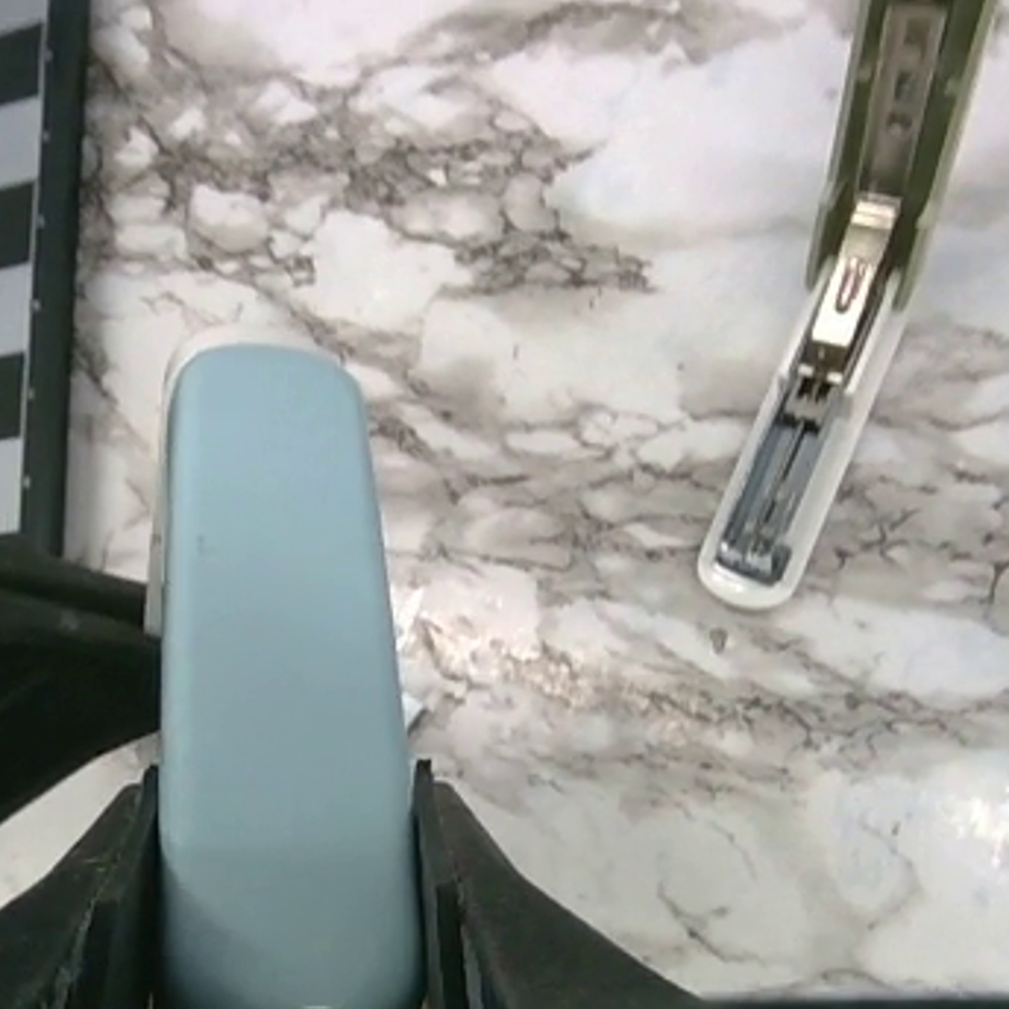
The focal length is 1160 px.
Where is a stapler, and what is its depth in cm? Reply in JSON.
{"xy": [928, 7], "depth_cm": 25.4}
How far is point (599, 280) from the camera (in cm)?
38.1
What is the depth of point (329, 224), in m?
0.422
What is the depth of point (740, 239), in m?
0.366
